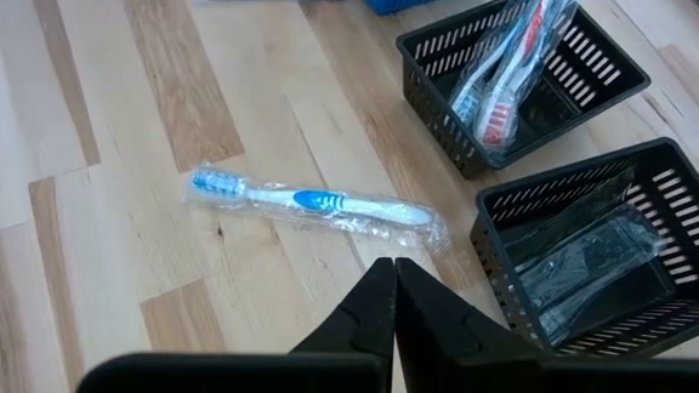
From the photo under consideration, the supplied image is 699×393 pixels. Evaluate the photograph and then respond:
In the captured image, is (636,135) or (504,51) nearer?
(504,51)

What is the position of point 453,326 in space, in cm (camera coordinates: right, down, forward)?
(1.8, 2.2, 6.6)

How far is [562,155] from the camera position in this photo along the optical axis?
308 mm

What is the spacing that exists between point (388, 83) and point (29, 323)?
28.1cm

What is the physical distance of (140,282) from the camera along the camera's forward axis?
0.234m

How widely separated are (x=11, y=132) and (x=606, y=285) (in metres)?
0.406

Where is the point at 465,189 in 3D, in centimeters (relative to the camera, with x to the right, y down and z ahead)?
(8.4, -0.5, 28.5)

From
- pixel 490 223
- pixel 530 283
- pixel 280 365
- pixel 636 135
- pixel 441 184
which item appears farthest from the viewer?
pixel 636 135

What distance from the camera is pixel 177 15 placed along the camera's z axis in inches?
12.48

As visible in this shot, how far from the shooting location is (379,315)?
70 mm

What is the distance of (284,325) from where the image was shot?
0.234 meters

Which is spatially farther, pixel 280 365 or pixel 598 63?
pixel 598 63

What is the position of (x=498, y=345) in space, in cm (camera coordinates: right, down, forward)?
(2.3, 2.3, 6.0)

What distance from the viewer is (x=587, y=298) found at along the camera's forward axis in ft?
0.826

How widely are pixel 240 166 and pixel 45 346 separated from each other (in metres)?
0.149

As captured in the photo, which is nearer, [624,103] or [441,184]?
[441,184]

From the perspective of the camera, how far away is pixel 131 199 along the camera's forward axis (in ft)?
0.830

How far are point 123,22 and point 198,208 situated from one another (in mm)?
169

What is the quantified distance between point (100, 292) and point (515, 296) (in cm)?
23.9

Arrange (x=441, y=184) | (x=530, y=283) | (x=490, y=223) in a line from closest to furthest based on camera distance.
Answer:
(x=490, y=223) < (x=530, y=283) < (x=441, y=184)

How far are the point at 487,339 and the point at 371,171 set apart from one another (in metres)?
0.224

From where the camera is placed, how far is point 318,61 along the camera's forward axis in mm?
316

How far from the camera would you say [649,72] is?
360 mm
